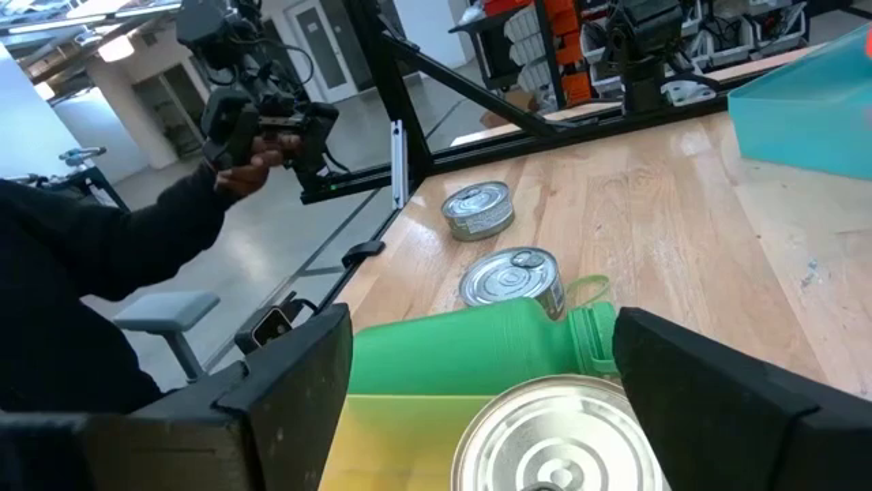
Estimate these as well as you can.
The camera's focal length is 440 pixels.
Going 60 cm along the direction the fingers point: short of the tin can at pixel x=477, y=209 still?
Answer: No.
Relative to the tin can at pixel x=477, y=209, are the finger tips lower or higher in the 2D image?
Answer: Lower.
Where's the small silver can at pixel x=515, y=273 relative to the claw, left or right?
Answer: Right.
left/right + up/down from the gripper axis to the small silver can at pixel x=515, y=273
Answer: Right 5.5 cm, then down 9.7 cm.
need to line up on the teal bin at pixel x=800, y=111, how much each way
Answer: Right 30.8 cm, then up 3.3 cm.
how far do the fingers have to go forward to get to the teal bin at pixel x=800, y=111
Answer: 30.4 cm.
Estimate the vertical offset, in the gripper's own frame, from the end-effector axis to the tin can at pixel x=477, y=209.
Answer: Down 8.1 cm.
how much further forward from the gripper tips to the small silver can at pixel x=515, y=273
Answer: 24.6 cm.
